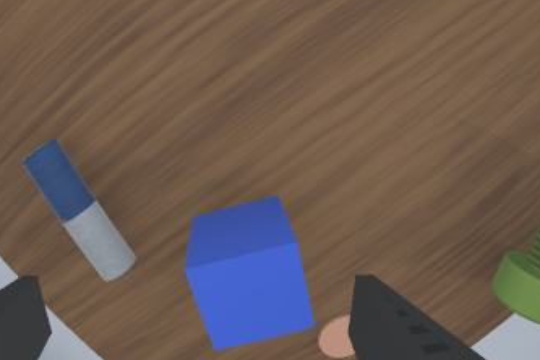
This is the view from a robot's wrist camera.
As viewed from the wrist camera, by how much is the battery seen at (78,210) above or below the gripper's line? Tell me briefly.
Answer:
0.5 inches up.
According to the camera on the gripper, do we move up or down to point at the coin seen at (336,338)? Tell me briefly.
Answer:
Down in the wrist-cam view.
Tell me the sideways offset of the battery seen at (78,210) relative to the end effector. Tell me briefly.
Answer:
That's 1.6 inches to the left.
Along the approach direction, how far must the gripper still advance to reach the battery seen at (78,210)? Tell me briefly.
Answer:
Approx. 1.5 inches.
How far is the coin seen at (336,338) from me, looking through this camera? Tell me briefly.
Answer:
Approximately 6.3 inches.
Hey, is the hand aimed at the block seen at (247,274) to within about 1 inch?
Answer:
Yes
The coin seen at (336,338) left of the gripper?
Answer:
No
